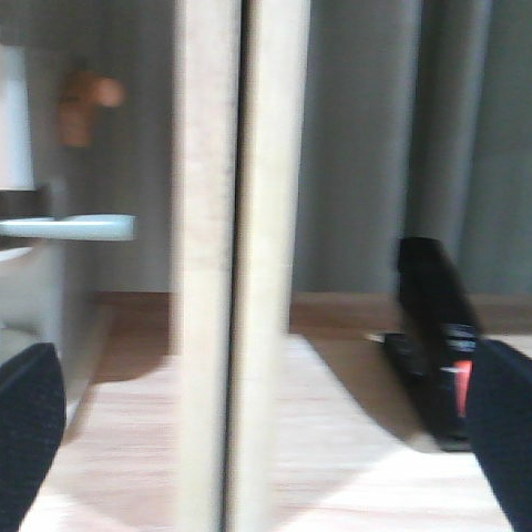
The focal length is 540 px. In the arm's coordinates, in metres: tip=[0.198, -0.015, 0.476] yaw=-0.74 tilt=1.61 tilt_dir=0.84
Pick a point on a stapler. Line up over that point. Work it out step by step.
Stapler: pixel (435, 334)
Going straight down, the gripper lands: below the image
Gap right in the image ≈ 0.108 m
Gap up in the image ≈ 0.188 m
Image right, in the arm's axes = (cos(yaw), sin(yaw)) = (cos(-0.74), sin(-0.74)) = (0.738, -0.674)
Image up, in the arm's axes = (-sin(yaw), cos(yaw)) = (0.674, 0.738)
Move = gap right × image right + gap up × image up = 0.108 × (0.738, -0.674) + 0.188 × (0.674, 0.738) = (0.206, 0.066) m
New position = tip + move = (0.198, -0.015) + (0.206, 0.066) = (0.404, 0.051) m
Length of the move = √(0.206² + 0.066²) = 0.216 m
Lined up before moving (within 0.02 m)? 0.216 ≥ 0.02, so no
